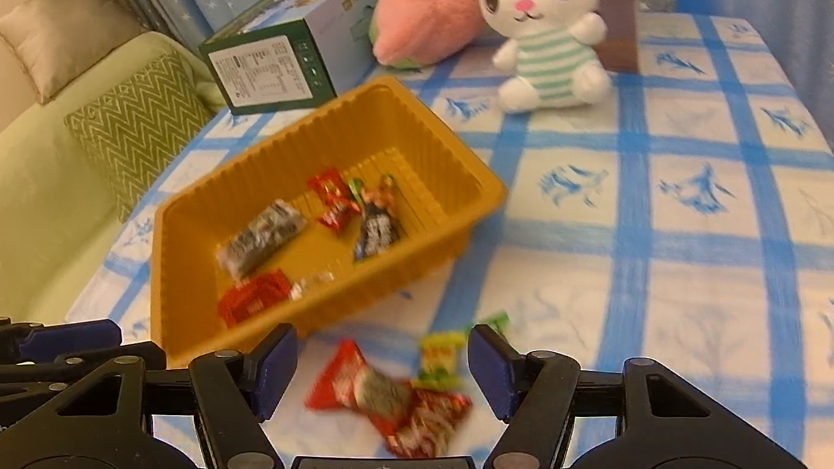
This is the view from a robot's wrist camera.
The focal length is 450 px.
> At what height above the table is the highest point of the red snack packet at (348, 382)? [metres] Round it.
0.04m
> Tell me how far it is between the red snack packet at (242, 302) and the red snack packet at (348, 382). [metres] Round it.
0.13m
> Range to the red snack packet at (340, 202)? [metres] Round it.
0.39m
